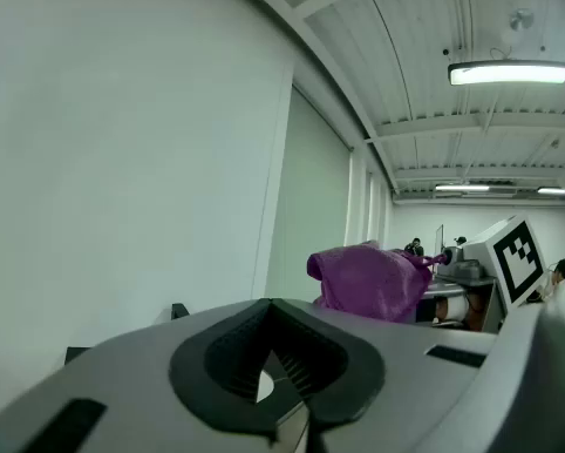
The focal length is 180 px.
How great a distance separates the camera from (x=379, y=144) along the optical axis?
7.691ft

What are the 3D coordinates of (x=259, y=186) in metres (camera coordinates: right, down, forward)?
(-0.117, -0.210, 0.891)

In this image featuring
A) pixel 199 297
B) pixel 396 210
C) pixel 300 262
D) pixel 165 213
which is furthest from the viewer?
pixel 396 210

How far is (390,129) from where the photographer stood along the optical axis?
2.11m

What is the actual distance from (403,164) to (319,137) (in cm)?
256.8

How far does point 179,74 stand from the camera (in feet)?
1.67

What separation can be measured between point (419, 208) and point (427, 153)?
211.1cm

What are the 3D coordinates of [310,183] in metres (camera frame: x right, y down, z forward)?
(0.256, -0.392, 1.588)

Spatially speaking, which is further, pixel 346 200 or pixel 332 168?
pixel 346 200

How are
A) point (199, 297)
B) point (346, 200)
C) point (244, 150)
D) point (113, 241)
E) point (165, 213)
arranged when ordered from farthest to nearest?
point (346, 200)
point (244, 150)
point (199, 297)
point (165, 213)
point (113, 241)

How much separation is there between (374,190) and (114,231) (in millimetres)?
3495

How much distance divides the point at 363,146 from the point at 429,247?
3.63 m

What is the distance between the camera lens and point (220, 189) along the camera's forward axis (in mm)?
728

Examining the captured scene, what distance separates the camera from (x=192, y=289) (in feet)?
2.16

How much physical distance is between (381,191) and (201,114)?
354.1 cm

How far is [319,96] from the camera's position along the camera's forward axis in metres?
1.52

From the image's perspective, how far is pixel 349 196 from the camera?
90.99 inches

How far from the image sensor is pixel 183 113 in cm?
56.0

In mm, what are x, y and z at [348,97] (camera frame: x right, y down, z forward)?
(730, -1354, 1569)

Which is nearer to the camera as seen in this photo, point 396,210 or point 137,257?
point 137,257

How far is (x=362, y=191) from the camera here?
228.1 cm

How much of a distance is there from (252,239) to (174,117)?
2.134ft

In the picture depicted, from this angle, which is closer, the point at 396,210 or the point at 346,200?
the point at 346,200
